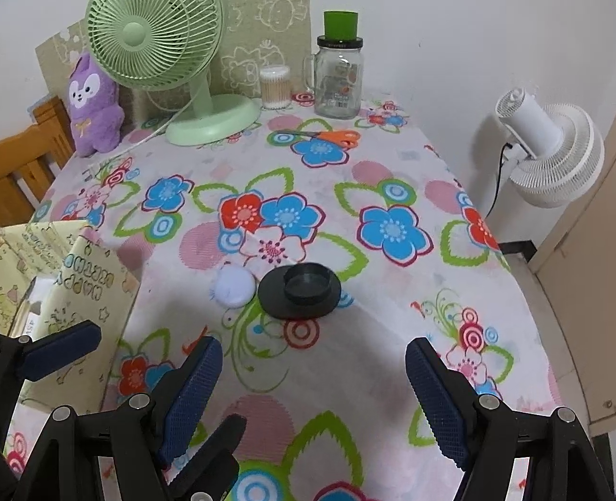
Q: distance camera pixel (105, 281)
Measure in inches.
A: 8.1
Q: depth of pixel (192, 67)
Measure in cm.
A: 31.6
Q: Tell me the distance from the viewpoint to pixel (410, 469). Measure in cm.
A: 15.9
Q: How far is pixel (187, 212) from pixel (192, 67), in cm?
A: 20.1
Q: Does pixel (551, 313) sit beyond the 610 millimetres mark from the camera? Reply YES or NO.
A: YES
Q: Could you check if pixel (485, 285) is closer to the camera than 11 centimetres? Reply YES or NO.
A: NO
